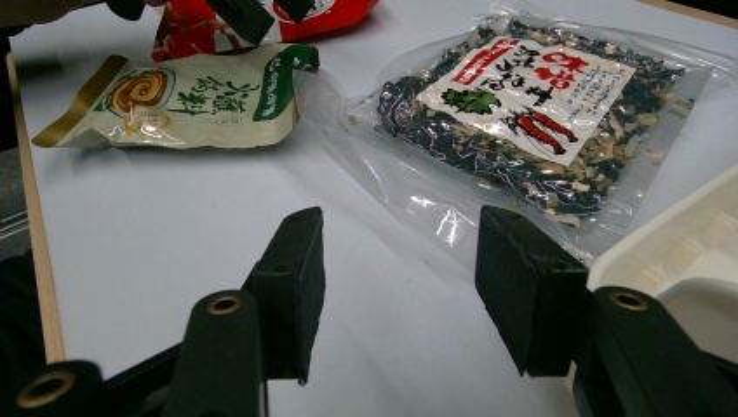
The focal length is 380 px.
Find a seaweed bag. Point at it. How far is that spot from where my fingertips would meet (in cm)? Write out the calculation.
Where the fingertips would meet: pixel (398, 230), depth: about 11.2 cm
Seaweed bag: pixel (542, 105), depth: about 23.1 cm
Ahead = object depth - fingertip depth = 23.1 - 11.2 = 11.9 cm
Right of the fingertips: about 9.8 cm
Down from the fingertips: about -7.0 cm
Total distance = sqrt(ahead^2 + right^2 + down^2) = sqrt(11.9^2 + 9.8^2 + (-7.0)^2) = 16.9 cm
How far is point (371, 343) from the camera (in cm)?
15.7
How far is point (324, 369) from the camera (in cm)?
15.1
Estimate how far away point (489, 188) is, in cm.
19.5
